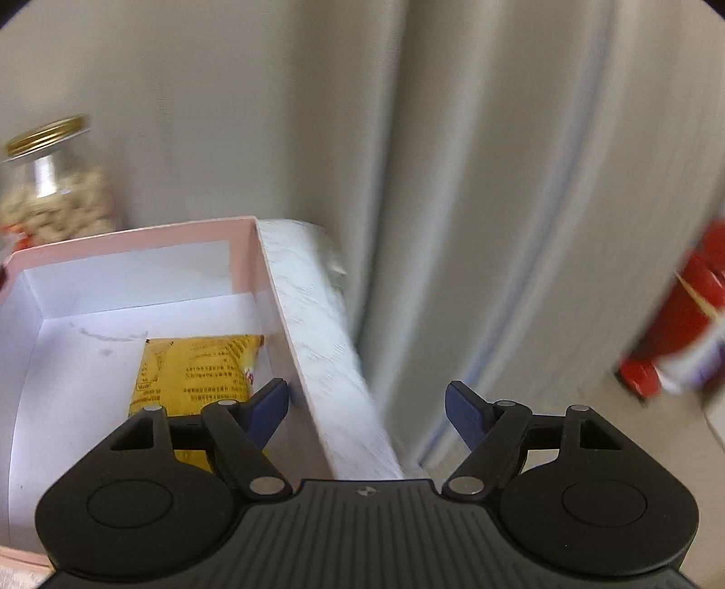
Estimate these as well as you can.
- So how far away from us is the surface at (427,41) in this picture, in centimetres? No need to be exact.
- 20 centimetres or so.
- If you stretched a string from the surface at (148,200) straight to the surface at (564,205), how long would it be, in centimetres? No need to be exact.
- I'd say 43 centimetres.
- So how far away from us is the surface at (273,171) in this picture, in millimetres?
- The surface at (273,171) sits about 320 millimetres away.
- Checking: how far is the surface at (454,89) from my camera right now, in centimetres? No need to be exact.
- I'd say 22 centimetres.
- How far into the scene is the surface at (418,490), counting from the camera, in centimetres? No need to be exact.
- Estimated at 5 centimetres.
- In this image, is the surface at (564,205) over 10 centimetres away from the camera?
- yes
